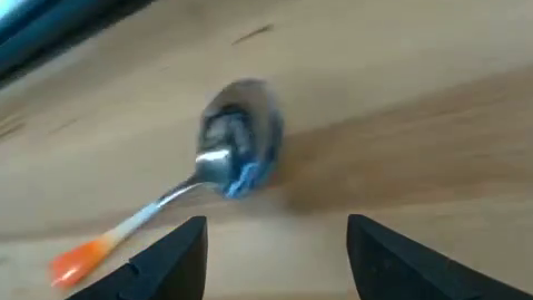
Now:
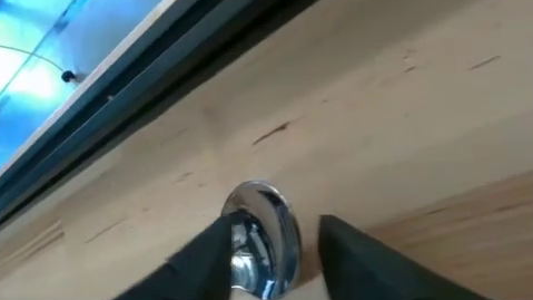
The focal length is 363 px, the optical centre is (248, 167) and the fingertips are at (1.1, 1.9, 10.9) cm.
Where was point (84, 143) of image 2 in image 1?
[51, 30]
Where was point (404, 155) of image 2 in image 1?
[373, 61]
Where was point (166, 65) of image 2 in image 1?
out of view
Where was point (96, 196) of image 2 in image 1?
[64, 87]
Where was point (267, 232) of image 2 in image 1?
[253, 124]
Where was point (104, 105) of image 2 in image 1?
out of view
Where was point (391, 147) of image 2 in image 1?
[363, 54]
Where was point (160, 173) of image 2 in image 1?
[137, 67]
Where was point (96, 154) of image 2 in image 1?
[69, 42]
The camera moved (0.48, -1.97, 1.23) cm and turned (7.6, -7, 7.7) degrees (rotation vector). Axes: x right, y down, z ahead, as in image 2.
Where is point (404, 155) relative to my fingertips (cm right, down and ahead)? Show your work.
In image 1: (373, 61)
Lens distortion: small
Corrected for the turn = (373, 61) rotated by (-7.6, 7, -7.7) degrees = (407, 89)
Parallax in y = 89 − 155 = -66 px
Pixels from centre = 89 − 167 = -78 px
Depth = (focal length × move down − pixels from centre × move ahead) / parallax = (363 × (-1.97) − (-78) × 1.23) / (-66) = (-715.11 − (-95.94)) / (-66) = -619.17 / (-66) = 9.4 cm
Right of the camera = (x − centre x) × depth / focal length = (404 − 248) × 9.4 / 363 = 4.0 cm
Down from the camera = (y − centre y) × depth / focal length = (155 − 167) × 9.4 / 363 = -0.3 cm
From the fingertips = (right, down, depth) − fingertips = (4.0, -0.3, 9.4) − (1.1, 1.9, 10.9) = (2.9, -2.2, -1.5) cm
Between the fingers? no
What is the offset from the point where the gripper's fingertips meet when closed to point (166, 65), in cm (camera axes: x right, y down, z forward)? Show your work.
In image 1: out of view, so can't triangulate
Estimated depth ≈ 13.4 cm
Right of the camera = (x − centre x) × depth / focal length = (166 − 248) × 13.4 / 363 = -3.0 cm
Down from the camera = (y − centre y) × depth / focal length = (65 − 167) × 13.4 / 363 = -3.8 cm
From the fingertips = (right, down, depth) − fingertips = (-3.0, -3.8, 13.4) − (1.1, 1.9, 10.9) = (-4.1, -5.7, 2.5) cm
Between the fingers? no
